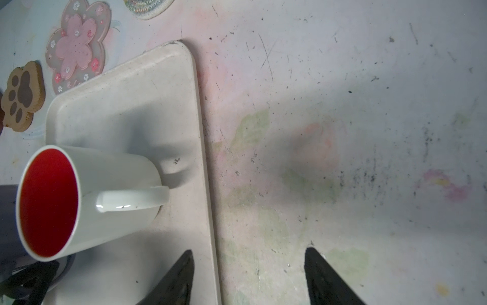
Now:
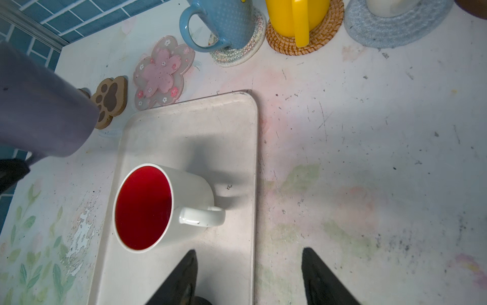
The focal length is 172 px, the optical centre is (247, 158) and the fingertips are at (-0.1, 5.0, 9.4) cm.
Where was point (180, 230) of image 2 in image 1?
[109, 220]
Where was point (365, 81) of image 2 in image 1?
out of view
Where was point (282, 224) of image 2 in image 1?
[238, 187]
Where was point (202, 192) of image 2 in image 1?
[144, 172]
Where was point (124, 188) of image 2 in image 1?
[26, 185]
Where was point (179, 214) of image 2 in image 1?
[95, 201]
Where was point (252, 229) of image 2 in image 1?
[206, 202]
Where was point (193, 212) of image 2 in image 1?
[116, 195]
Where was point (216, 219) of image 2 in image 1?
[155, 198]
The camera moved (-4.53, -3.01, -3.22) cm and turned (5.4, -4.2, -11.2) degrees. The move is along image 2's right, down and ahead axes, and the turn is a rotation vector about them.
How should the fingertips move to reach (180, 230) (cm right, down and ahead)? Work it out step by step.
Same point in image 1: (109, 220)
Lens distortion: small
Corrected for the turn = (109, 220) rotated by (-5.4, 4.2, 11.2) degrees = (114, 208)
Shift in x = 114 - 180 = -66 px
Pixels from centre = 114 - 247 = -133 px
Depth = (focal length * move right - pixels from centre * move ahead) / shift = (172 * (-4.53) - (-133) * (-3.22)) / (-66) = (-779.16 - 428.26) / (-66) = -1207.42 / (-66) = 18.3 cm
Right of the camera ≈ -7.1 cm
Down from the camera ≈ 7.1 cm
Offset = (right, down, depth) - fingertips = (-7.1, 7.1, 18.3) - (-0.1, 5.0, 9.4) = (-7.0, 2.1, 8.9) cm
Would closing now pinch that exact spot? no
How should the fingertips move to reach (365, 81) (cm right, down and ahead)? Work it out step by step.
Same point in image 1: out of view, so can't triangulate
Depth by eye ≈ 20.7 cm
Right of the camera ≈ 14.2 cm
Down from the camera ≈ -8.8 cm
Offset = (right, down, depth) - fingertips = (14.2, -8.8, 20.7) - (-0.1, 5.0, 9.4) = (14.3, -13.8, 11.3) cm
Would closing now pinch that exact spot? no
